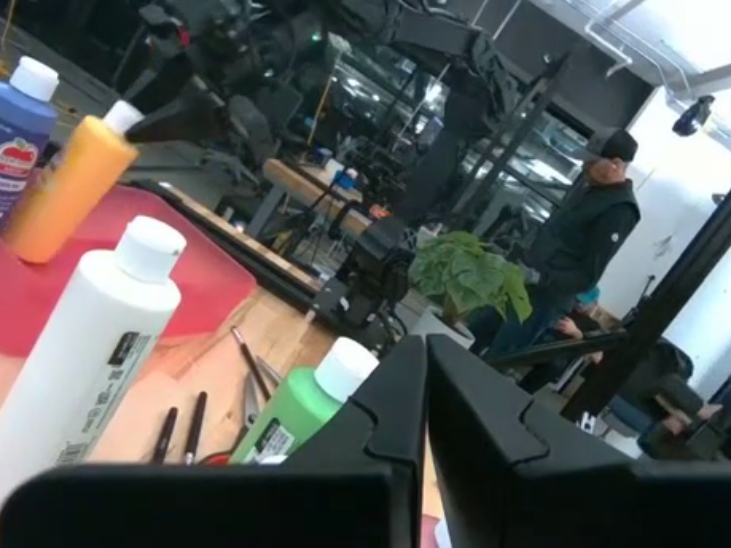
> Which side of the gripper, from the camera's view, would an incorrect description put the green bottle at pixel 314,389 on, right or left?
right
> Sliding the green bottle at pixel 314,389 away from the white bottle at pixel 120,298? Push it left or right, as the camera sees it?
right
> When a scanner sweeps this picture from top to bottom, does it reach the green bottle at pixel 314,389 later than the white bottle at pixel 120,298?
yes
